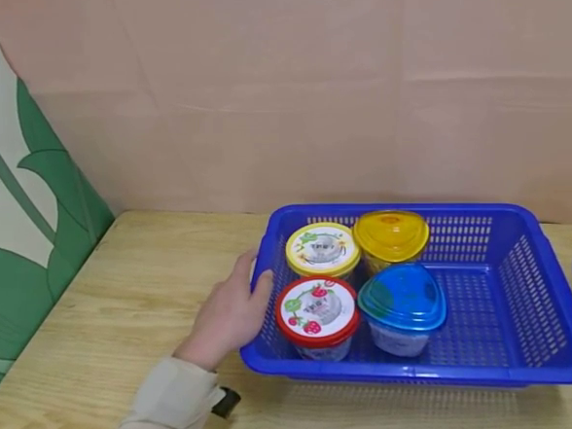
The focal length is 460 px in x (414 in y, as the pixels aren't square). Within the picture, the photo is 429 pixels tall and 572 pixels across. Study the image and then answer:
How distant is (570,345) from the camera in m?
0.443

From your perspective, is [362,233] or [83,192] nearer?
[362,233]

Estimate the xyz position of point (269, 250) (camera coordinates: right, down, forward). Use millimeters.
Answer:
(-20, 51, 593)

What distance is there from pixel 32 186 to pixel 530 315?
0.663 metres

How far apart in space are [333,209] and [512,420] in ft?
1.142

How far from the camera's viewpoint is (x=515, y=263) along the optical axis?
57.6 centimetres

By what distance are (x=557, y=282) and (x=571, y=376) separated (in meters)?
0.116

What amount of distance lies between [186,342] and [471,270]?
0.406m

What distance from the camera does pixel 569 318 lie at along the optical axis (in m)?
0.454

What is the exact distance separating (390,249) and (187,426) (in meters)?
0.298

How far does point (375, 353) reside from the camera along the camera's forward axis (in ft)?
1.859

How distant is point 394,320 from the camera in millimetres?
487

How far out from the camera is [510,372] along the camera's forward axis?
430mm

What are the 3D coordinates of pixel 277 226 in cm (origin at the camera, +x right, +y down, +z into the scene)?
(-1.1, 1.7, 62.0)

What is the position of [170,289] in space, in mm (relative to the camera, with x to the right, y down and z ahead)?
(-167, 122, 691)

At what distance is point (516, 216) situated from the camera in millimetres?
590

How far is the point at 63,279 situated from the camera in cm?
71.2

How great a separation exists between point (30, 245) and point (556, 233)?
77.9 cm

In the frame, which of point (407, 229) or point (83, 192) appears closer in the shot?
point (407, 229)

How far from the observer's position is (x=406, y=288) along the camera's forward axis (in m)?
0.498
